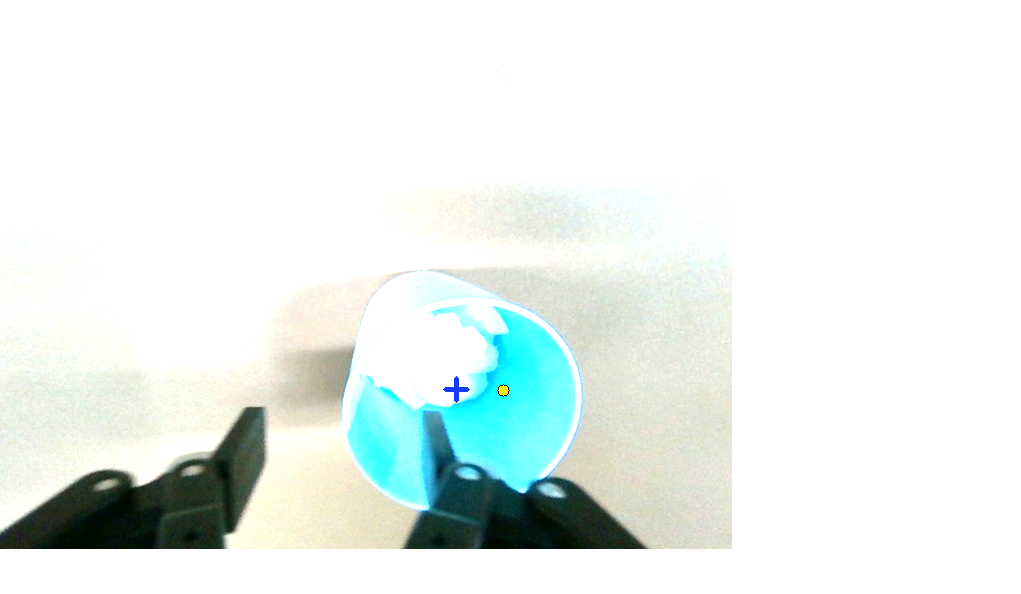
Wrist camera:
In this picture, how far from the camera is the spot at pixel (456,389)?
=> ~0.184 m.
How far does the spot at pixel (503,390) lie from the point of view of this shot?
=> ~0.181 m.
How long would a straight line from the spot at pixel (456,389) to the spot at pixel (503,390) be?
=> ~0.019 m.
